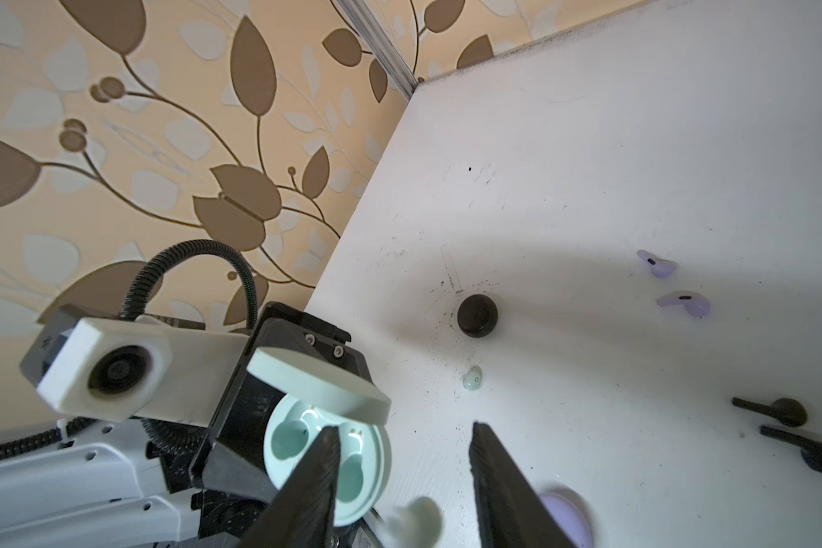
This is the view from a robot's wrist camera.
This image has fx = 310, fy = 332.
Should a hand pushing the lilac earbud at [693, 302] toward the gripper rest on its right side, camera's view? Yes
Horizontally in the camera view, the space between the lilac earbud at [693, 302] and the lid lies on which side of the lilac earbud at [693, 302], left or right? Left
